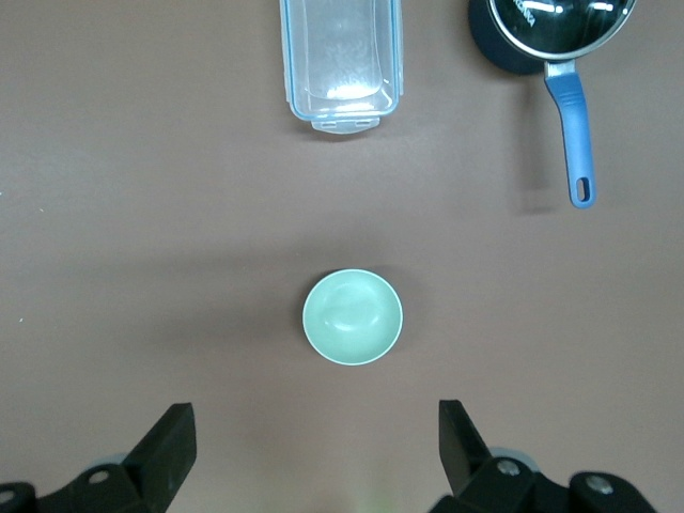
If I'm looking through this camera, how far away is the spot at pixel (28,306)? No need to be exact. 60 centimetres
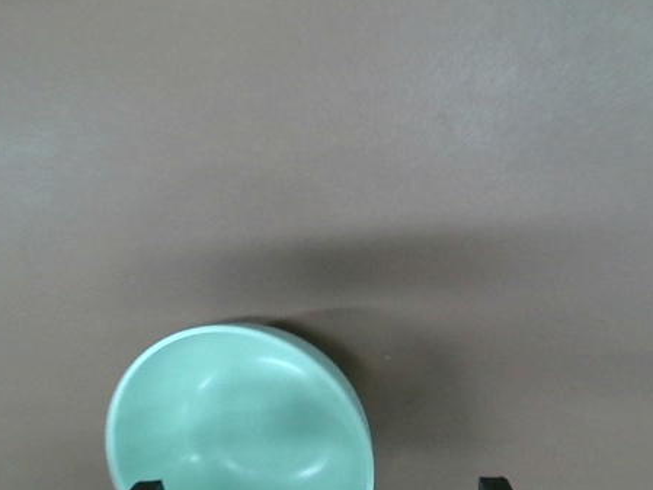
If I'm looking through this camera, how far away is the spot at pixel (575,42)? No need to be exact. 25 centimetres
